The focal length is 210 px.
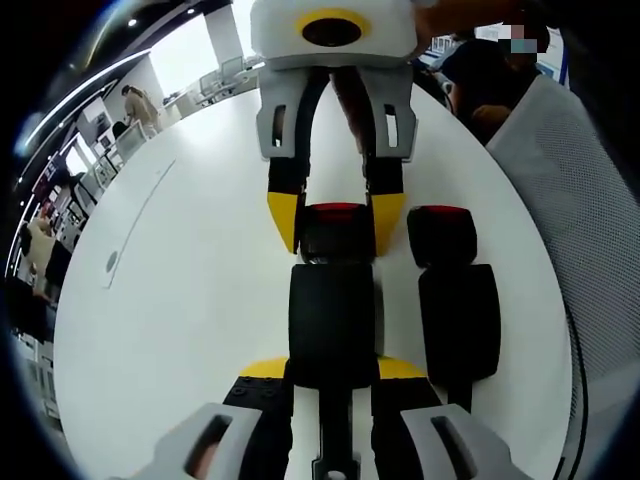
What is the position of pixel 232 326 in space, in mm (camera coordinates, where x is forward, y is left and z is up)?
(148, 77, -56)

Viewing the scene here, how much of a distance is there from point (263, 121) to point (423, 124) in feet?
0.896

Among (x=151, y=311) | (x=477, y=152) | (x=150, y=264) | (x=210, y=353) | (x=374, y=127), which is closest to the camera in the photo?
(x=374, y=127)

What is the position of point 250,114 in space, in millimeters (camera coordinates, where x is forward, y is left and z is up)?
(360, 172, 303)

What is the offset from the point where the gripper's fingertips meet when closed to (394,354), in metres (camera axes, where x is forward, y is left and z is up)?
(0.013, -0.040, -0.008)

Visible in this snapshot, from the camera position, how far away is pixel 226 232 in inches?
7.70

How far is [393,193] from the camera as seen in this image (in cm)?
13.0

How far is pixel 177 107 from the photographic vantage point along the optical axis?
2309 mm

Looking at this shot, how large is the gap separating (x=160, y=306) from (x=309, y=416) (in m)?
0.176

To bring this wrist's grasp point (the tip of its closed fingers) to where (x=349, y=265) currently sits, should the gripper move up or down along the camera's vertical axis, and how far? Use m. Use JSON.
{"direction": "up", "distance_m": 0.053}

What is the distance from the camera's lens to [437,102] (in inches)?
12.75

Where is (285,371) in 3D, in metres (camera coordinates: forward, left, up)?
(0.091, 0.022, -0.056)

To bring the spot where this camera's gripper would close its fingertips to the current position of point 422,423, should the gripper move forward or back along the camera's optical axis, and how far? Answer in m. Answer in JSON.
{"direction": "back", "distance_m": 0.069}

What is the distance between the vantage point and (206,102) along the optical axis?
2.432 m

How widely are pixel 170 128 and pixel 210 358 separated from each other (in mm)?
825

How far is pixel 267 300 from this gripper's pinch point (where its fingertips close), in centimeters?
7.1

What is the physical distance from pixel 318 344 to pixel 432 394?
66 mm

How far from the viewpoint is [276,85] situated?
10.0 centimetres

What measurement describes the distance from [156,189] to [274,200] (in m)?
0.316

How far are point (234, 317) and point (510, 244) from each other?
0.859 feet

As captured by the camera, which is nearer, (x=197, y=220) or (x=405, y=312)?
(x=405, y=312)

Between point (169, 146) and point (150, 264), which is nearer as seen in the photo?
point (150, 264)

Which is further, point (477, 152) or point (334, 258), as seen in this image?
point (477, 152)

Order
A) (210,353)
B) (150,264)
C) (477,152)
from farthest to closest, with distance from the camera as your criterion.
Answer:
(477,152) → (150,264) → (210,353)

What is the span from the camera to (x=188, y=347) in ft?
0.462

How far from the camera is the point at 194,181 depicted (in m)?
0.255

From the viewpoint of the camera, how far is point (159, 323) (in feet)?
0.501
